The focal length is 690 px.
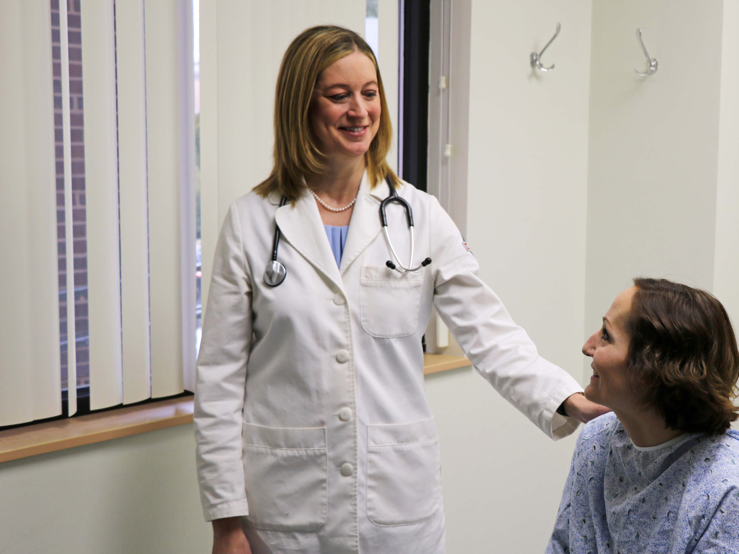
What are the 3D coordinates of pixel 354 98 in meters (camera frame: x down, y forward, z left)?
(-0.35, 1.33, 0.03)

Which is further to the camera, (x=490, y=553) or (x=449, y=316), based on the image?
(x=490, y=553)

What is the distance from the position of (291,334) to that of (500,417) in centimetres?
133

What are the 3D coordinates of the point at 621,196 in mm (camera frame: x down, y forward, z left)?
(-308, 2614, -967)

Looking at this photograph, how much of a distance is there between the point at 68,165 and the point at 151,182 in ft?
0.64

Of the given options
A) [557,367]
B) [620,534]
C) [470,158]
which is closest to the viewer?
[620,534]

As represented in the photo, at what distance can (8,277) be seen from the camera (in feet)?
4.68

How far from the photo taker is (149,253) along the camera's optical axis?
5.44ft

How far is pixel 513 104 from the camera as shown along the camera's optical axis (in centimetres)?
238

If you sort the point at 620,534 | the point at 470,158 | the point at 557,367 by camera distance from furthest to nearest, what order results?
the point at 470,158
the point at 557,367
the point at 620,534

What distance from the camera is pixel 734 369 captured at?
1.09 meters

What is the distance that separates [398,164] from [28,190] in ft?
3.73

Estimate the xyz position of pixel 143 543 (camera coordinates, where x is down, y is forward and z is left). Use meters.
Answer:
(0.60, 1.56, 0.51)

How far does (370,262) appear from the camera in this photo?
1.35 meters

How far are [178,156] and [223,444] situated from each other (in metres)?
0.74

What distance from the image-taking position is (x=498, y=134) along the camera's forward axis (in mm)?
2337

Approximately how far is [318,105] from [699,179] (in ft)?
5.32

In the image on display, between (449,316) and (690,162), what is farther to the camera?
(690,162)

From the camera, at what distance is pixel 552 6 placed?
2.49 m

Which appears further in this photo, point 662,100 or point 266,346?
point 662,100

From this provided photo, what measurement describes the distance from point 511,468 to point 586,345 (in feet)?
4.65

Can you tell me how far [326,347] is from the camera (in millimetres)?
1303

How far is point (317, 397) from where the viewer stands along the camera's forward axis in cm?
130
